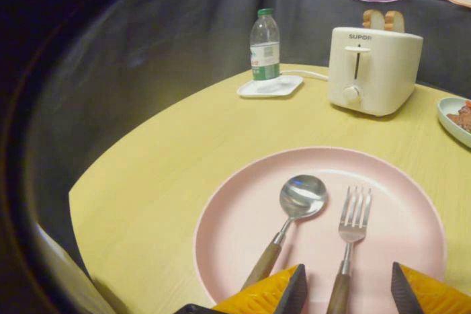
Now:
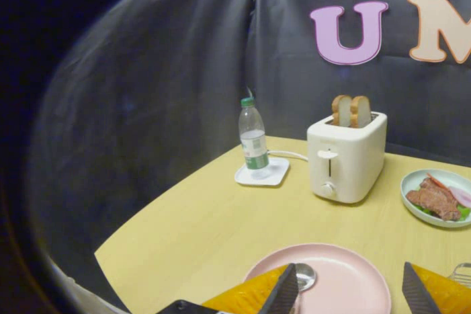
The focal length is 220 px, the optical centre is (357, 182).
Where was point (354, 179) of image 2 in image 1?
[386, 84]
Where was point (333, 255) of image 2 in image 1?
[353, 168]
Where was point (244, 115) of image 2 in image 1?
[259, 27]
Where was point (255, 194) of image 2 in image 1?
[260, 106]
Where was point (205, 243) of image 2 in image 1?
[184, 157]
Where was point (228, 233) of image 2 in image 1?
[214, 145]
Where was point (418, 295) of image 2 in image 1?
on the gripper
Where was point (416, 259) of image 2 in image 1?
[463, 188]
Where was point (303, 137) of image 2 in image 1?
[320, 69]
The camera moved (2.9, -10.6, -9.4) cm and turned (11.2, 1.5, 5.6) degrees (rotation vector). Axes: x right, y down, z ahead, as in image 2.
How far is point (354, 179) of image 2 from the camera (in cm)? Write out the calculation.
In image 1: (386, 84)
Lens distortion: too large to triangulate
Estimated depth ≈ 43.7 cm
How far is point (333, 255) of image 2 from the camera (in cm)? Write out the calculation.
In image 1: (353, 168)
Lens distortion: too large to triangulate
Estimated depth ≈ 33.5 cm
